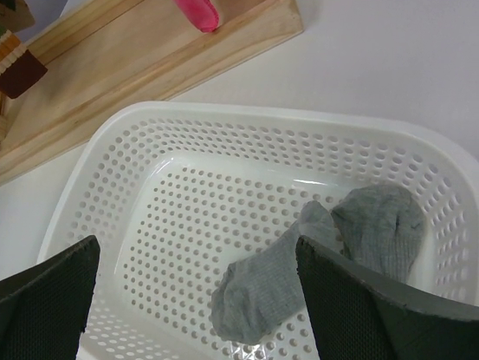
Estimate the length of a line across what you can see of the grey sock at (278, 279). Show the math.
Actual size: about 5.5 cm
Edge pixels: (258, 254), (300, 307)
Size in pixels = sqrt((300 - 258)^2 + (307 - 254)^2) = 68 px
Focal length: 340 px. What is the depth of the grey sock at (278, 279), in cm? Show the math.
Depth = focal length * actual size / size in pixels = 340 * 5.5 / 68 = 27.5 cm
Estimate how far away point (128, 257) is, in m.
0.393
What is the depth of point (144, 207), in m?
0.407
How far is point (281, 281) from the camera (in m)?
0.281
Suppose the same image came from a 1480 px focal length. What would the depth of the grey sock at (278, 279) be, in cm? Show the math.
Depth = focal length * actual size / size in pixels = 1480 * 5.5 / 68 = 119.7 cm
